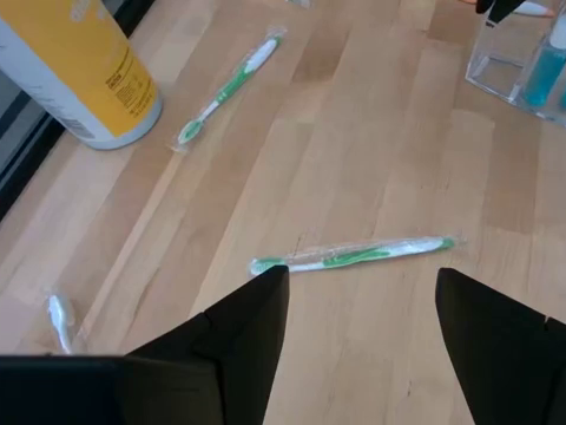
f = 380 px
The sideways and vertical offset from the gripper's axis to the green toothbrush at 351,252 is 1 cm to the right and 10 cm down.
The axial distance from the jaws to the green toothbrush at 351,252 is 22 cm.
